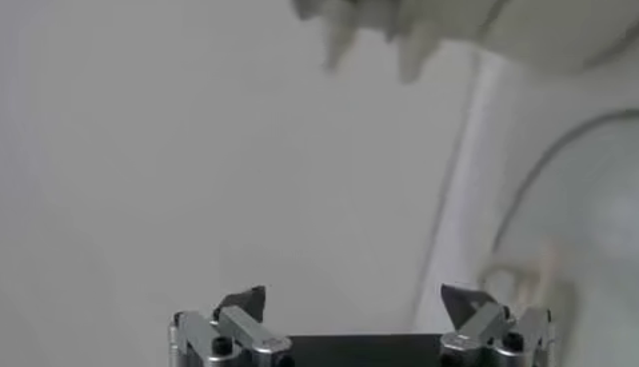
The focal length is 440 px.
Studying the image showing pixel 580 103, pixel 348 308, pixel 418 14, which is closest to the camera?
pixel 418 14

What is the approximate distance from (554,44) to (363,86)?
375 mm

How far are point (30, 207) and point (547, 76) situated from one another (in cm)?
73.3

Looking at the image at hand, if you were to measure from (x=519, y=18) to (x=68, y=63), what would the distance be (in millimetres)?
633

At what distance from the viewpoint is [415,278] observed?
2.184 feet

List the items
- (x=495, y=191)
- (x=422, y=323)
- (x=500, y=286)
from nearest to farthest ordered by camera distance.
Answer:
(x=500, y=286)
(x=495, y=191)
(x=422, y=323)

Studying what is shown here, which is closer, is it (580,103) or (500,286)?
(580,103)

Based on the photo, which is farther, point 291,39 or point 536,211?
point 291,39

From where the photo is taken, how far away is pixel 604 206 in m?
0.266

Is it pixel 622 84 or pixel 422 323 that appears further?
pixel 422 323

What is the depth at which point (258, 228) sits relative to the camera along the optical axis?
26.52 inches

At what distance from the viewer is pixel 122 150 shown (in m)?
0.671

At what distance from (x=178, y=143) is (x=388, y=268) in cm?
37.1

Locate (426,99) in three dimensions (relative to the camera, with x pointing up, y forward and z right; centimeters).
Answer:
(12.1, 63.5, 15.5)

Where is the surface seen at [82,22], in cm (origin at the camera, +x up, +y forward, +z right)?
(23.4, 64.5, -34.5)

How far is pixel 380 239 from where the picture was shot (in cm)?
66.3

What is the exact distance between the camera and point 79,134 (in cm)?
66.6

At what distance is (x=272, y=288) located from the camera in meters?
0.684

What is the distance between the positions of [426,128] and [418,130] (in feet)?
0.039

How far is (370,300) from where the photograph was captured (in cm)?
67.5

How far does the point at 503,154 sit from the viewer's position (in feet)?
1.503

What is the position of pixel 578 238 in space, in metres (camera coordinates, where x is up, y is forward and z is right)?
(-0.037, 0.286, 0.173)

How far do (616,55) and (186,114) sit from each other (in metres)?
0.544
